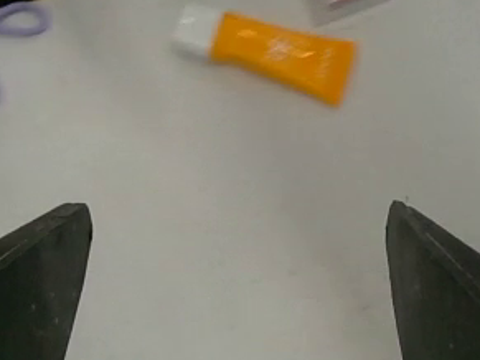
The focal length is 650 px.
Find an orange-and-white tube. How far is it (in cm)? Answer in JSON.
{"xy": [268, 52], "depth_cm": 40.8}
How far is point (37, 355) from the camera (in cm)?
11.8
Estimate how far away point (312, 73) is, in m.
0.41
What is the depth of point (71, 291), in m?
0.14
